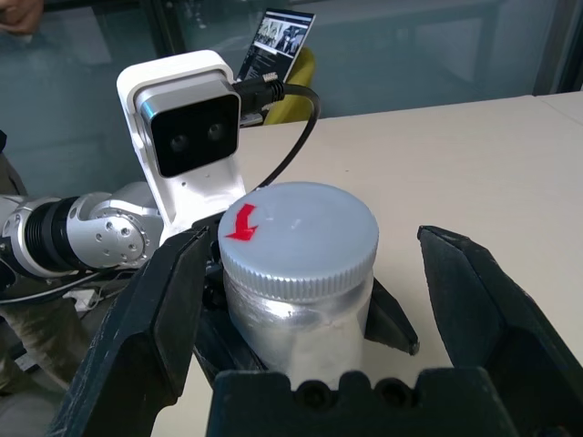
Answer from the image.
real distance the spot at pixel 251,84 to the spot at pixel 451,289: 13.8cm
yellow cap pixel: not in view
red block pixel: can't see any red block
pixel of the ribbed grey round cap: 301,231
